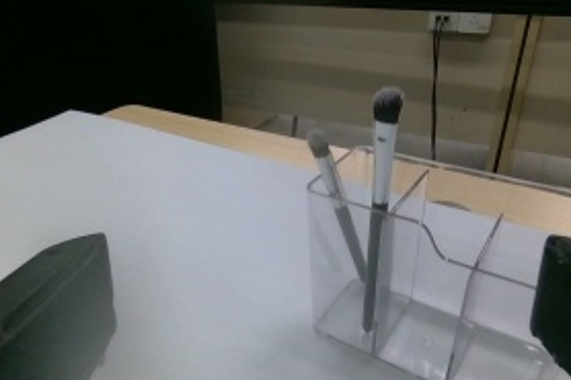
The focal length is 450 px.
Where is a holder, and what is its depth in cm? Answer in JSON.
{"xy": [473, 220], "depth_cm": 23.6}
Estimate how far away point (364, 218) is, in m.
0.209
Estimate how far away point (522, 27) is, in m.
1.234
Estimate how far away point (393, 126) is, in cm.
17.6
